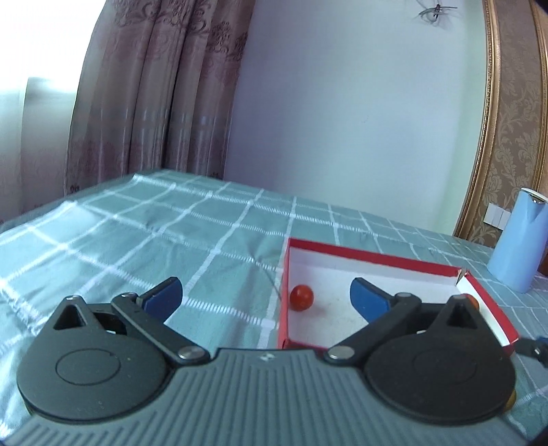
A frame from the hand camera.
The surface at (377, 187) or the surface at (193, 324): which one is farther away from the camera? Answer: the surface at (377, 187)
Tell me by how much the surface at (411, 238) is farther from the camera than the surface at (228, 312). Answer: about 31.8 cm
How much distance separates the camera from the surface at (330, 55)? Answer: about 101.7 cm
Camera distance of the surface at (259, 330)? Answer: about 21.5 cm
Measure the surface at (259, 330) to the surface at (193, 324), straight line. Answer: about 6.0 cm
At what distance from the camera does the surface at (290, 102) appear? Answer: about 115.3 cm
distance the surface at (290, 102) and the surface at (411, 238) Answer: about 89.1 cm
